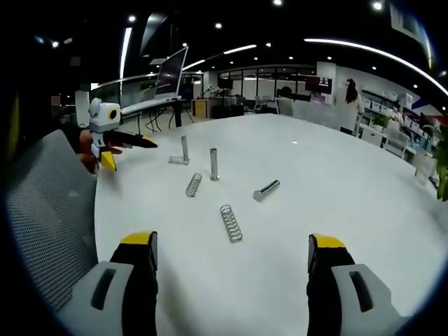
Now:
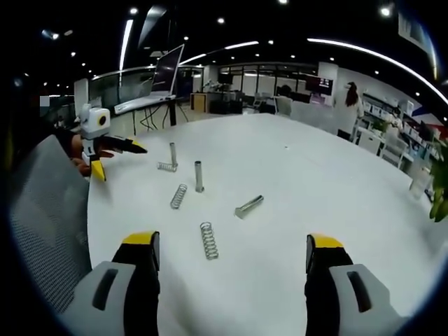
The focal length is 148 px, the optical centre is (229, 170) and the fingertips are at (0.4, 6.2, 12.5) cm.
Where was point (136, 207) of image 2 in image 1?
[148, 198]
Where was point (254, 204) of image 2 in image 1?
[271, 188]
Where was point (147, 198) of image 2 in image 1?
[160, 189]
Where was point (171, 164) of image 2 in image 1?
[183, 158]
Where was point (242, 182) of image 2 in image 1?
[256, 170]
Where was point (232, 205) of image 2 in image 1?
[249, 189]
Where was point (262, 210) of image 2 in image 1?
[278, 194]
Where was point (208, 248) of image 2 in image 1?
[231, 230]
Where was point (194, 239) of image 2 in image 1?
[213, 223]
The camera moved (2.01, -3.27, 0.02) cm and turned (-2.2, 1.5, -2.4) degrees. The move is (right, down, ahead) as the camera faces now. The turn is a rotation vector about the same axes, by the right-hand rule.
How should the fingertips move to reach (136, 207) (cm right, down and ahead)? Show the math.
Match in image 1: (148, 198)
Lens distortion: too large to triangulate
Depth ≈ 21.5 cm
Right of the camera ≈ -16.3 cm
Down from the camera ≈ 6.4 cm
Offset = (right, down, depth) - fingertips = (-16.3, 6.4, 21.5) - (0.4, 6.2, 12.5) = (-16.7, 0.2, 9.0) cm
Between the fingers? no
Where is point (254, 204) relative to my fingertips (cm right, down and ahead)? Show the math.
Match in image 1: (271, 188)
Lens distortion: small
Without the rotation = (271, 188) rotated by (2.2, -1.5, 2.4) degrees = (266, 184)
Shift in y = 184 - 204 = -20 px
Pixels from centre = 184 - 170 = 14 px
Depth = (focal length × move down - pixels from centre × move ahead) / shift = (148 × (-3.27) - 14 × 0.02) / (-20) = (-483.96 - 0.28) / (-20) = -484.24 / (-20) = 24.2 cm
Right of the camera ≈ 4.2 cm
Down from the camera ≈ 5.7 cm
Offset = (right, down, depth) - fingertips = (4.2, 5.7, 24.2) - (0.4, 6.2, 12.5) = (3.8, -0.5, 11.7) cm
Between the fingers? no
